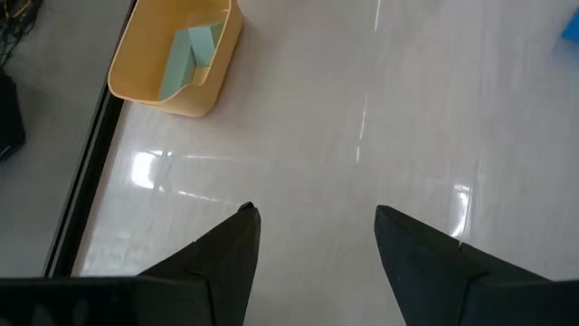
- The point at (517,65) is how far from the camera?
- 22.7 centimetres
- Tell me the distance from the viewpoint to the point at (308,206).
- 25.6 centimetres
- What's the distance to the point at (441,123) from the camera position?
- 23.6 centimetres
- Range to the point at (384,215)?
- 9.8 centimetres
